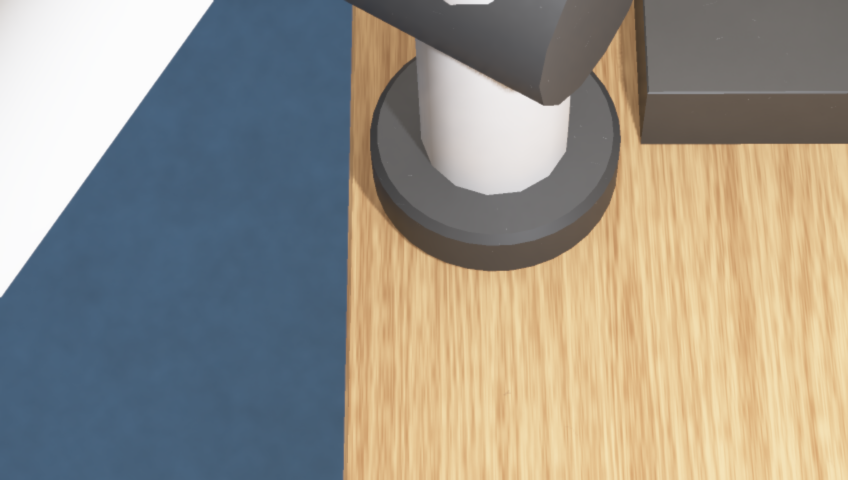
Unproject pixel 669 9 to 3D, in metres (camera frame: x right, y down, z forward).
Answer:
(0.124, -0.116, 0.951)

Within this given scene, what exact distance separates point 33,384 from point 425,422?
1085mm

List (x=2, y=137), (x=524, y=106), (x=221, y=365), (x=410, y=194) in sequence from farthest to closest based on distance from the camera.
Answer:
(x=221, y=365) > (x=410, y=194) > (x=524, y=106) > (x=2, y=137)

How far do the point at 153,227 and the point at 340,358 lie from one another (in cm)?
25.4

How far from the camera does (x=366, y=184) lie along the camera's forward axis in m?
0.965

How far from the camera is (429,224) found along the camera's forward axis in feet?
3.002

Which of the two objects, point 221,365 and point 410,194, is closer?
point 410,194

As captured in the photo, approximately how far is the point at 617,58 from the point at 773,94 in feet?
0.334

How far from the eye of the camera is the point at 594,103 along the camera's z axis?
3.092 feet

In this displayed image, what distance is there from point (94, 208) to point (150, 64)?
5.008 ft

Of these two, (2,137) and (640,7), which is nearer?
(2,137)

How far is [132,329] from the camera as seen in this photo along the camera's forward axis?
6.348ft

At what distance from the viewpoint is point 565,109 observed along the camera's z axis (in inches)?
35.08

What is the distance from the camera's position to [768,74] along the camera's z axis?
36.64 inches

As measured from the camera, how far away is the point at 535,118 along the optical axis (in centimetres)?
86.8

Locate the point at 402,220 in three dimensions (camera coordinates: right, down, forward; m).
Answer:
(-0.011, -0.010, 0.931)

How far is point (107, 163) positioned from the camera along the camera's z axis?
2031mm

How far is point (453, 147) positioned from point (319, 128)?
116.2cm

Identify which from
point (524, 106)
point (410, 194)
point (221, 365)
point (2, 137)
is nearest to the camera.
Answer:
point (2, 137)

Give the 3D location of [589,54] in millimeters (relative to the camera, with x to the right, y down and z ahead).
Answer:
(72, -81, 819)

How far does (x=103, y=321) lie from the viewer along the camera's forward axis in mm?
1940

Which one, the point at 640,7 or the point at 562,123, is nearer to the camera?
the point at 562,123

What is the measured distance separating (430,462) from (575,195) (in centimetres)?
14.8
